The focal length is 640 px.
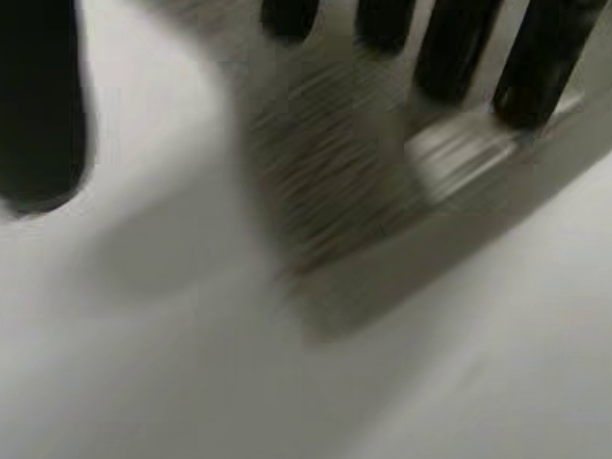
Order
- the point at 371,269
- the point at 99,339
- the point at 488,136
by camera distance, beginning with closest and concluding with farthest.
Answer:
the point at 99,339
the point at 371,269
the point at 488,136

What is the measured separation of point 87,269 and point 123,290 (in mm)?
10

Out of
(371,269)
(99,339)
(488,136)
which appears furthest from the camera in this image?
(488,136)

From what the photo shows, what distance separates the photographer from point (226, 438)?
0.147m

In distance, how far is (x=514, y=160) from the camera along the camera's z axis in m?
0.218

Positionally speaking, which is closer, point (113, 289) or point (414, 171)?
point (113, 289)

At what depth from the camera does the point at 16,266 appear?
150mm

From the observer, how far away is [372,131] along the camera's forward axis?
20.4 cm

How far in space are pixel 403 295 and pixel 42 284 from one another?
0.094 metres

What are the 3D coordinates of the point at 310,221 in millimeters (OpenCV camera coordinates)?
(1, -3, 181)

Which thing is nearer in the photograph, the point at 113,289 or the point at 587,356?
the point at 113,289

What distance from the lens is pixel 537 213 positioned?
0.209 metres

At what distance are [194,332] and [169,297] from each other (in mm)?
11

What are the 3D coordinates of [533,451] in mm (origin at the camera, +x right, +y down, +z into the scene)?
(59, 57, 168)

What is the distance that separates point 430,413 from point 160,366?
2.71 inches

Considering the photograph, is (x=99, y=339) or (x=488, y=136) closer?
(x=99, y=339)

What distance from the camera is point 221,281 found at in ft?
0.538

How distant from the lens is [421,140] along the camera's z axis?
0.209 meters

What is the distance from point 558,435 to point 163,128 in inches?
5.39

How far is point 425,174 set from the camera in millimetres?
202

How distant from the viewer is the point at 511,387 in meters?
0.175

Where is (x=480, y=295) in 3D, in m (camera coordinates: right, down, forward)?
(0.051, 0.019, 0.187)

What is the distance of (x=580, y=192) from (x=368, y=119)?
0.079 m
